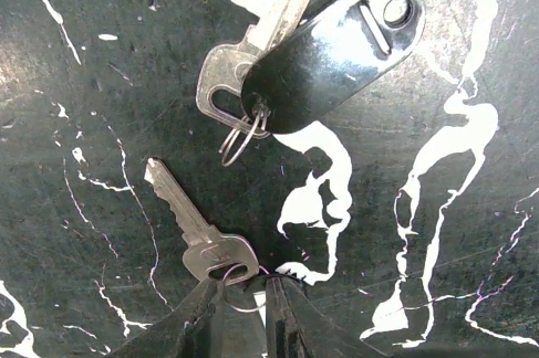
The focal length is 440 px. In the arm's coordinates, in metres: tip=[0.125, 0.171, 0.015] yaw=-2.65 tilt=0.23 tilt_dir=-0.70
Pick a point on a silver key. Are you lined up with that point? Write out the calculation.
Silver key: pixel (213, 252)
Spot straight below the gripper: (232, 272)
Gap right in the image ≈ -0.006 m
Gap up in the image ≈ 0.008 m
Image right, in the arm's axes = (cos(yaw), sin(yaw)) = (cos(-2.65), sin(-2.65)) = (-0.882, -0.472)
Image up, in the arm's axes = (-sin(yaw), cos(yaw)) = (0.472, -0.882)
Move = gap right * image right + gap up * image up = -0.006 * (-0.882, -0.472) + 0.008 * (0.472, -0.882) = (0.009, -0.004) m
Goal = tip + move = (0.125, 0.171) + (0.009, -0.004) = (0.134, 0.167) m
Length of the move = sqrt(0.009^2 + (-0.004)^2) = 0.010 m
Lined up (within 0.02 m)? 0.010 < 0.02, so yes
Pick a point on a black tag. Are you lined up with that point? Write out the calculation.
Black tag: pixel (334, 48)
Spot straight below the gripper: (232, 272)
Gap right in the image ≈ 0.025 m
Gap up in the image ≈ 0.075 m
Image right, in the arm's axes = (cos(yaw), sin(yaw)) = (cos(-2.65), sin(-2.65)) = (-0.882, -0.472)
Image up, in the arm's axes = (-sin(yaw), cos(yaw)) = (0.472, -0.882)
Move = gap right * image right + gap up * image up = 0.025 * (-0.882, -0.472) + 0.075 * (0.472, -0.882) = (0.013, -0.078) m
Goal = tip + move = (0.125, 0.171) + (0.013, -0.078) = (0.138, 0.093) m
Length of the move = sqrt(0.013^2 + (-0.078)^2) = 0.079 m
Lined up (within 0.02 m)? 0.079 >= 0.02, so no
